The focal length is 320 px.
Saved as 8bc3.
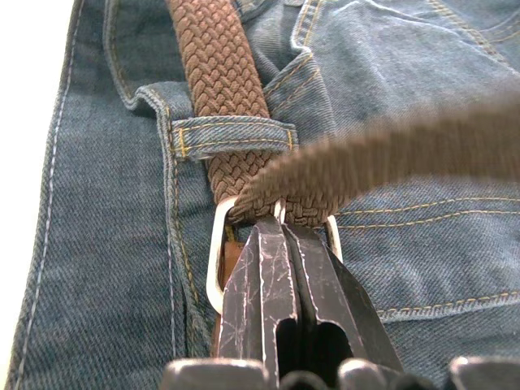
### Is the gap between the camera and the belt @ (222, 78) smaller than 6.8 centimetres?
Nope

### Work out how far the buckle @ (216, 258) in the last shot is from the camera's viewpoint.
Roughly 10 centimetres

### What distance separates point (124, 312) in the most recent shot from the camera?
Roughly 10 centimetres

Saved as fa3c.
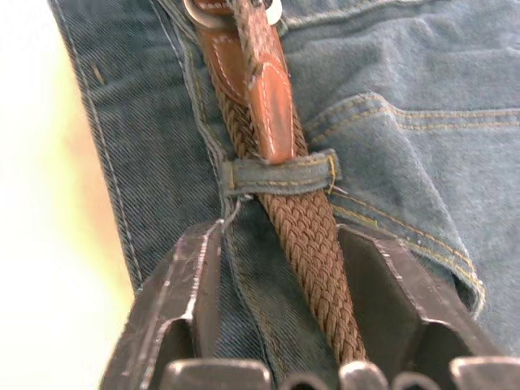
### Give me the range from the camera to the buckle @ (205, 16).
Roughly 13 centimetres

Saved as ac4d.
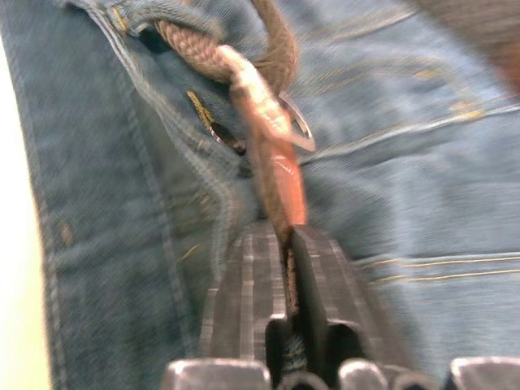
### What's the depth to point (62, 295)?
Roughly 11 centimetres

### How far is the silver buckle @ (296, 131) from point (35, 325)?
Roughly 11 centimetres

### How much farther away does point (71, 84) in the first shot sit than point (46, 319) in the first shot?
Roughly 5 centimetres

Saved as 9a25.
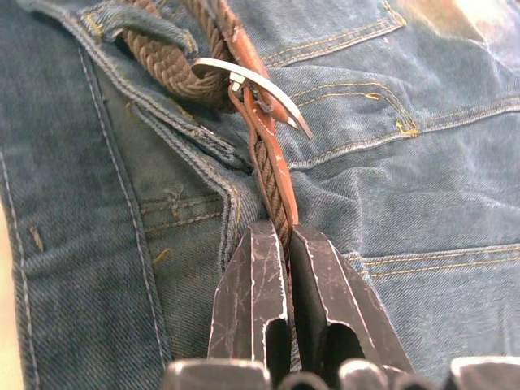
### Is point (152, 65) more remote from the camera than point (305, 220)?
Nope

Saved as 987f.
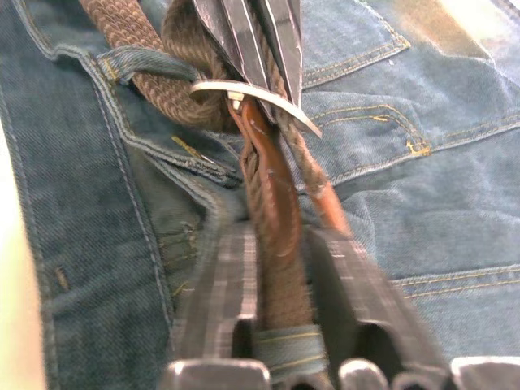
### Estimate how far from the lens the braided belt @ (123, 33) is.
Roughly 16 centimetres

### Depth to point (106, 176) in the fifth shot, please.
Roughly 14 centimetres

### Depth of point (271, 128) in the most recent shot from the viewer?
Roughly 11 centimetres

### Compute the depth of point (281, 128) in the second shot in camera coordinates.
Roughly 11 centimetres

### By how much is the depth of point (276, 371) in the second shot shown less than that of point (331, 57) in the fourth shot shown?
10 centimetres

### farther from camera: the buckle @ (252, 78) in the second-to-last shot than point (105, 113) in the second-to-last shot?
Nope

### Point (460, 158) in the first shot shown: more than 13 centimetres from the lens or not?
Nope

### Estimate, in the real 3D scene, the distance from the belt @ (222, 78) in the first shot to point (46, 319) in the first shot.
Roughly 10 centimetres

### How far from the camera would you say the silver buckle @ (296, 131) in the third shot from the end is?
Roughly 12 centimetres

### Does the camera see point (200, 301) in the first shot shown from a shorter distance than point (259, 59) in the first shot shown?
Yep

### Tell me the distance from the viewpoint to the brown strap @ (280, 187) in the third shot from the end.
Roughly 10 centimetres

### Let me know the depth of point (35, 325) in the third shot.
Roughly 11 centimetres

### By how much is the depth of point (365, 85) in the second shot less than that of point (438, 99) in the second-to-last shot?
9 centimetres

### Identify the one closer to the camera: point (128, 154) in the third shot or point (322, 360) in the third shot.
Point (322, 360) in the third shot

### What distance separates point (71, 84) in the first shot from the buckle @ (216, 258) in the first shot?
Roughly 11 centimetres

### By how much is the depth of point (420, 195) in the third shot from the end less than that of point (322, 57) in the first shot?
3 centimetres

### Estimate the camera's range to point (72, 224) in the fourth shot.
Roughly 12 centimetres

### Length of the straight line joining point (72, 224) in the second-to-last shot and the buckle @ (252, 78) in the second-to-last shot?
Roughly 9 centimetres

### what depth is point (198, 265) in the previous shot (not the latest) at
Roughly 12 centimetres

